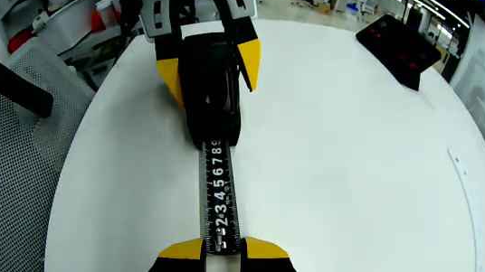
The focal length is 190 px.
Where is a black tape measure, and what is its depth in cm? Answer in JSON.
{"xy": [220, 211], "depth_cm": 12.7}
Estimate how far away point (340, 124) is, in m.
0.184
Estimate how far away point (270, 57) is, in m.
0.270
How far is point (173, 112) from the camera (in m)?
0.213
